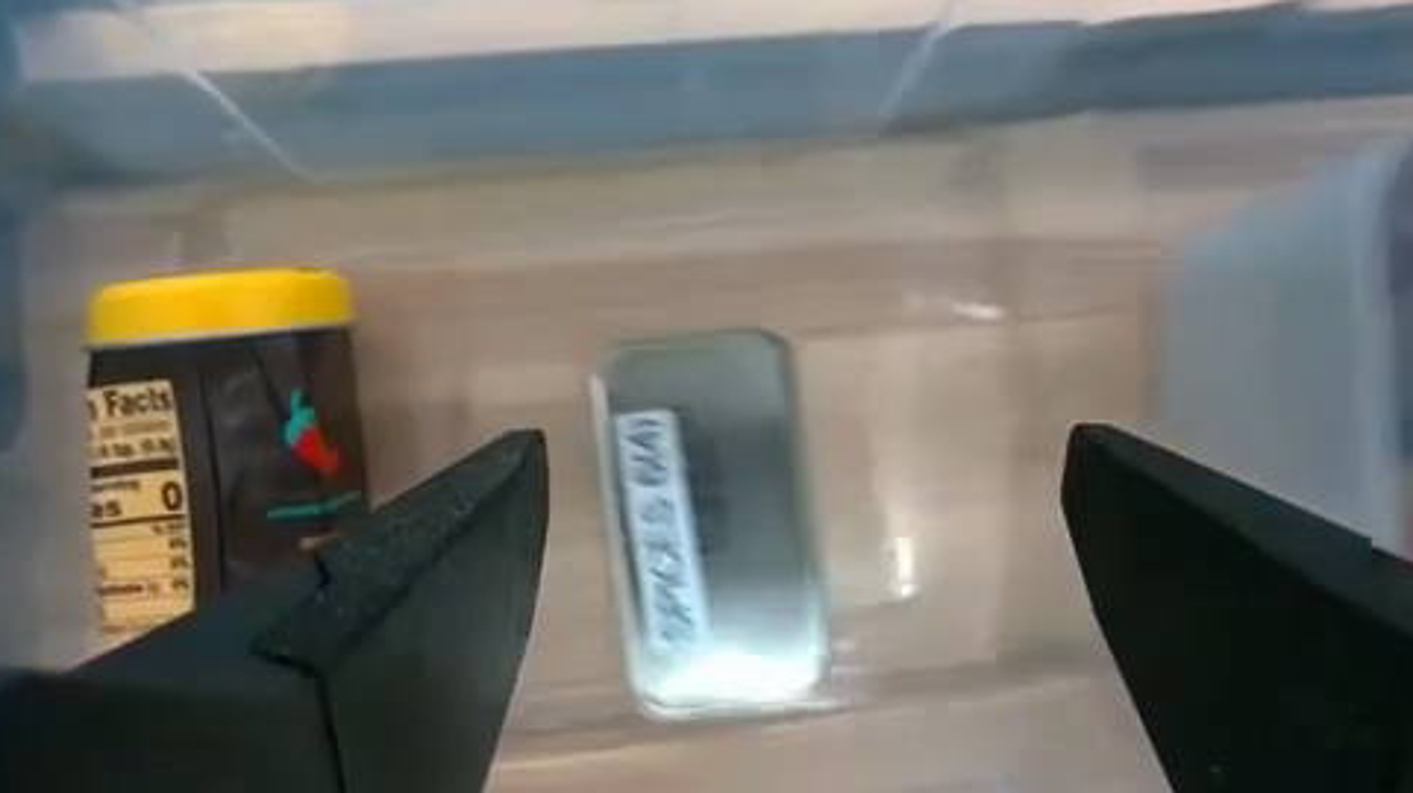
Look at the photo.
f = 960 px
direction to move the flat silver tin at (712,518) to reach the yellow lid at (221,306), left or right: left
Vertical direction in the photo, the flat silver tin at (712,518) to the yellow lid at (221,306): up.
